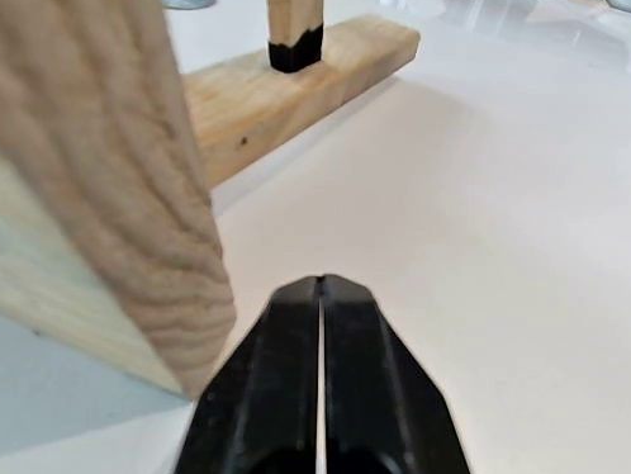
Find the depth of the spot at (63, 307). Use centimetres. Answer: 8.5 cm
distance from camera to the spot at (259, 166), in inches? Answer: 6.8 in
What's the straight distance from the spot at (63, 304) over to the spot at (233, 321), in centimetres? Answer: 4.2 cm
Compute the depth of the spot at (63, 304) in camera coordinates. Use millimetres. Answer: 84 mm
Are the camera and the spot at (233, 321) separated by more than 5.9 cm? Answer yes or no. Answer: yes
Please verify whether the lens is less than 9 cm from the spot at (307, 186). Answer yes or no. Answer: no
